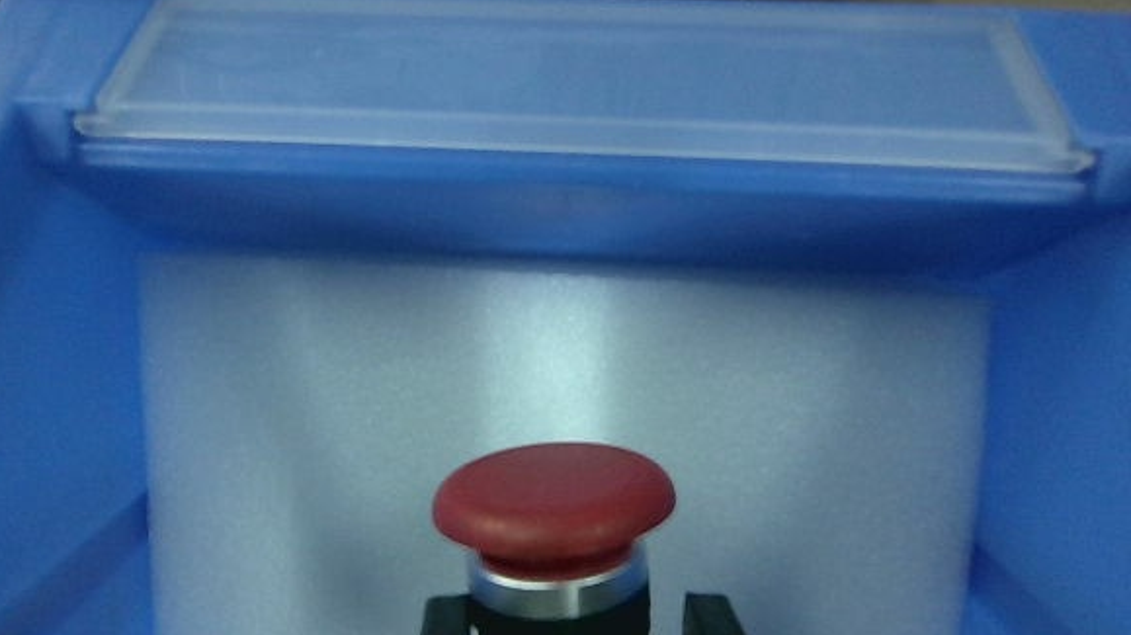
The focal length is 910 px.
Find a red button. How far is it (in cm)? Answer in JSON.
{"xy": [559, 510], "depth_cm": 14.1}
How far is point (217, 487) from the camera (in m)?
0.20
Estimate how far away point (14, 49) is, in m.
0.15
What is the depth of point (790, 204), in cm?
14.7
